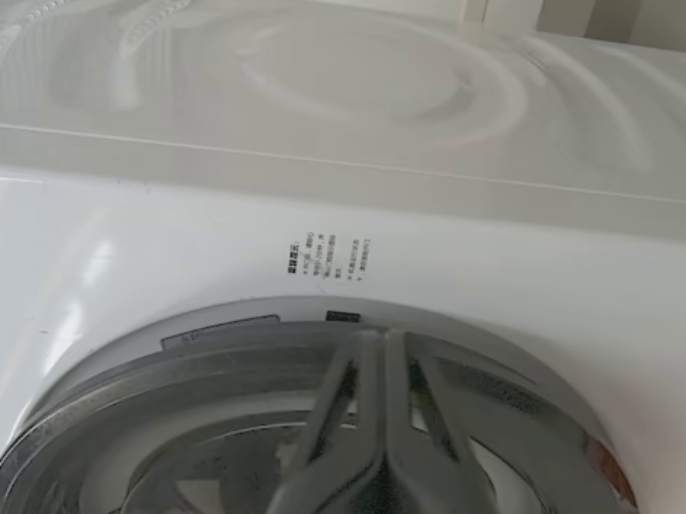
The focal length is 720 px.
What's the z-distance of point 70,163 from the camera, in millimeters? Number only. 399
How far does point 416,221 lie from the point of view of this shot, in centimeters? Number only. 40.4
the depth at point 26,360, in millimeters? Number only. 458
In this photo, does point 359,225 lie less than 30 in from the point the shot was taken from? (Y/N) Y
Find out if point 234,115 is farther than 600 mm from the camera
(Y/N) N
